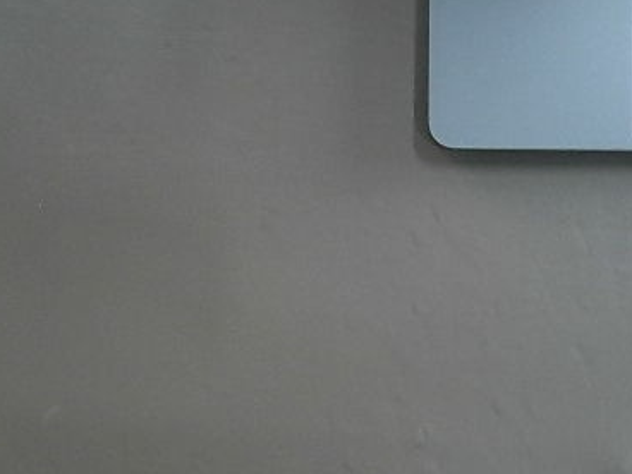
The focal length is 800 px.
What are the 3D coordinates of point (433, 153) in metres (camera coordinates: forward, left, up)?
(0.338, -0.050, 0.035)

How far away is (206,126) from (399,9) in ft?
0.310

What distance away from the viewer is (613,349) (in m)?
0.332

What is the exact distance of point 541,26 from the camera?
0.336 meters

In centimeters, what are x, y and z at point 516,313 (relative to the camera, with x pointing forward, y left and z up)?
(33.4, -8.4, -3.2)

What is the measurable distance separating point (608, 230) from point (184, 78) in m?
0.190

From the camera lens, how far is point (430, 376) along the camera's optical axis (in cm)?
33.2

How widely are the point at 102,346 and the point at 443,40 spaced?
19.1 cm

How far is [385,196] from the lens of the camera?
337 millimetres

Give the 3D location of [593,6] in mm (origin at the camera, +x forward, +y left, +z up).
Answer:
(337, -116, 96)

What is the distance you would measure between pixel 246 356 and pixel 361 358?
0.158 feet

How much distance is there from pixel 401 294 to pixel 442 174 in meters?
0.054

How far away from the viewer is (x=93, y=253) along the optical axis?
33.6cm

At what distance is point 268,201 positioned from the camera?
1.106ft

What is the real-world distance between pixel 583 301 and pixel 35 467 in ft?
0.787

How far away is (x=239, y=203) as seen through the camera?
1.106 feet

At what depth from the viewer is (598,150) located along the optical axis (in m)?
0.333

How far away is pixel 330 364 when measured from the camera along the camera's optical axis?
1.092ft
